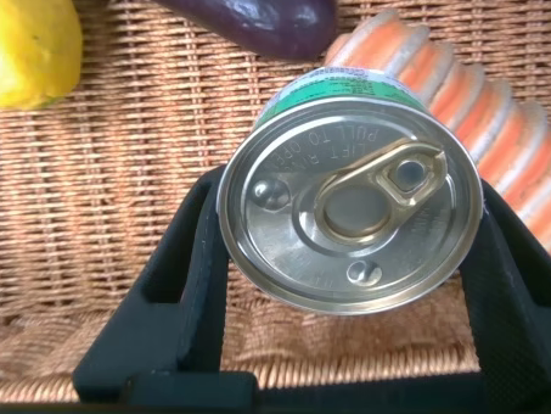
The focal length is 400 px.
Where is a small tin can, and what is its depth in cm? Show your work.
Location: (350, 202)
Edges: (260, 288), (431, 116)
Span in the image = √((431 − 260)² + (288 − 116)²) = 243 px
Actual span ≈ 6.6 cm
Distance = focal length × actual span / span in the image = 400 × 6.6 / 243 = 10.9 cm
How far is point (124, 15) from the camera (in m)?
0.19
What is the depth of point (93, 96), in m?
0.20
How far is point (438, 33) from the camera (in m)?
0.19
